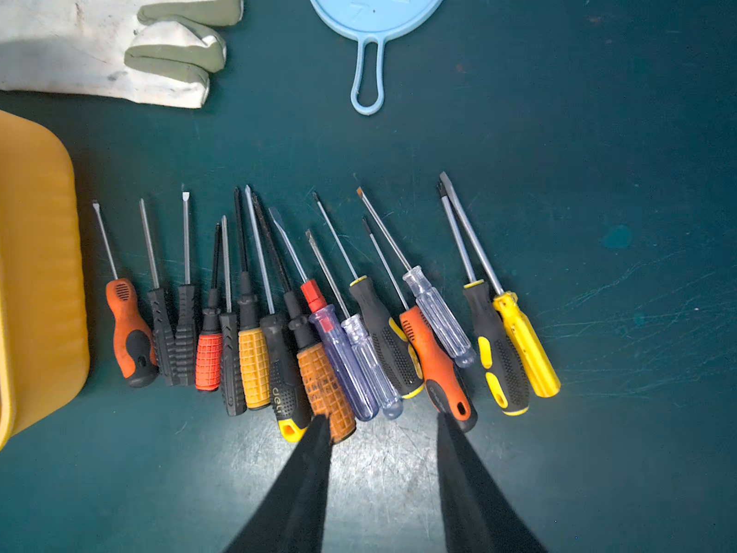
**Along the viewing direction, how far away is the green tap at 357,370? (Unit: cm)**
I don't see the green tap anywhere in the frame.

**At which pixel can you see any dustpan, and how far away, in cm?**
I can't tell, because I don't see any dustpan.

